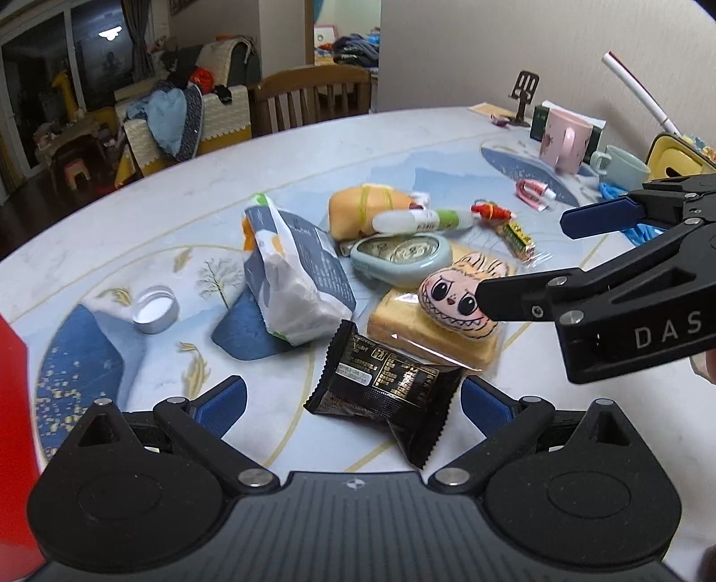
Prompt: farther from camera: point 124,318 or point 343,368?
Response: Point 124,318

Prompt: I'd like the distance from the camera to the black snack packet near 385,390.
Response: Approx. 165 mm

Prompt: Do you think point 433,301 or point 193,117 is closer to the camera?
Response: Point 433,301

Prompt: Say how far point 193,117 is from the black snack packet near 385,390.
Response: Approx. 1743 mm

Prompt: Looking at this photo, what's the depth of point 302,377?
Response: Approx. 207 mm

